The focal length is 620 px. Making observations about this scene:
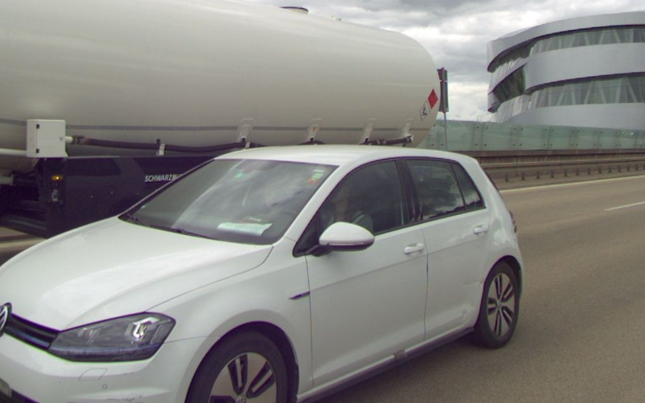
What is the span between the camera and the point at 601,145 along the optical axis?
33.1 m

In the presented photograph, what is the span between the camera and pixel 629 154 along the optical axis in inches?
1234

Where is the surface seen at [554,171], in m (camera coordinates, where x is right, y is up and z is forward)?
(9.37, 1.29, 28.17)

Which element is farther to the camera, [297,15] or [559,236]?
[559,236]

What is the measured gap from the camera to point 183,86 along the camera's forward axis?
266 inches

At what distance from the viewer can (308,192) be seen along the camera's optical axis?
4746mm

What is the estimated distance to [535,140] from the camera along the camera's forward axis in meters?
26.7

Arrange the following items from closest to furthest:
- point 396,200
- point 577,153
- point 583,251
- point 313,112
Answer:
point 396,200 < point 313,112 < point 583,251 < point 577,153

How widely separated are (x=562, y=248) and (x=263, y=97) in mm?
4680

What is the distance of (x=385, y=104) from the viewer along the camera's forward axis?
32.5 ft

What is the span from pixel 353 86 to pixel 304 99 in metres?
1.08

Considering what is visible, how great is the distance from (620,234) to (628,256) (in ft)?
7.14

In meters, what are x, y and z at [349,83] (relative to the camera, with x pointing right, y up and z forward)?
(0.38, 1.62, 9.07)

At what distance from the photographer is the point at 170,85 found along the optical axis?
261 inches

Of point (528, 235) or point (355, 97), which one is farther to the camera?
point (528, 235)

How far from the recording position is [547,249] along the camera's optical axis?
9244 millimetres

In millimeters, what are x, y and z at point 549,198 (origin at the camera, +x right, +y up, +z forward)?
(5473, 131, 16893)

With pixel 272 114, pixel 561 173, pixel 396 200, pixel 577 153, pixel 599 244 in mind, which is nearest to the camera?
pixel 396 200

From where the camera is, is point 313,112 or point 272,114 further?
point 313,112

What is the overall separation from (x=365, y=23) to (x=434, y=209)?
5872 millimetres

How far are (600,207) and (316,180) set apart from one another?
1195 centimetres

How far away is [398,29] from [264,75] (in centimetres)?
425

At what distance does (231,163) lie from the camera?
4.72 meters
